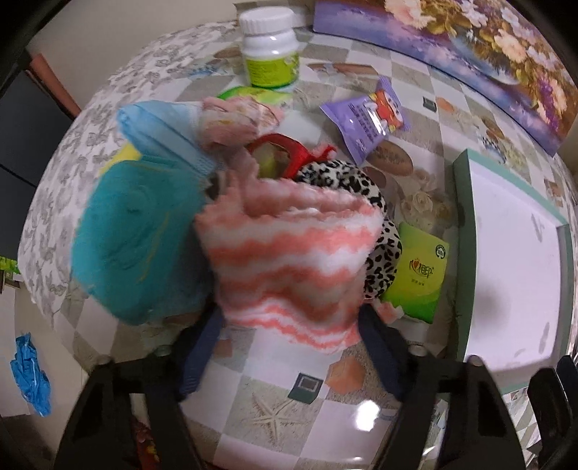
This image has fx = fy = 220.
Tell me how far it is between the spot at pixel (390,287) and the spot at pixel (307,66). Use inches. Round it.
Approx. 11in
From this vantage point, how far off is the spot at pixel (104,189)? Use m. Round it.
Approx. 0.09m
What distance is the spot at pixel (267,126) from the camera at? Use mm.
Approx. 159mm
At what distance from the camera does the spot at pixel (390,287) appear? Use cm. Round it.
Approx. 13cm
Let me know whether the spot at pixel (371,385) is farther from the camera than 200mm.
No
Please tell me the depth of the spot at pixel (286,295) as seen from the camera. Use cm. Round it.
Approx. 11cm
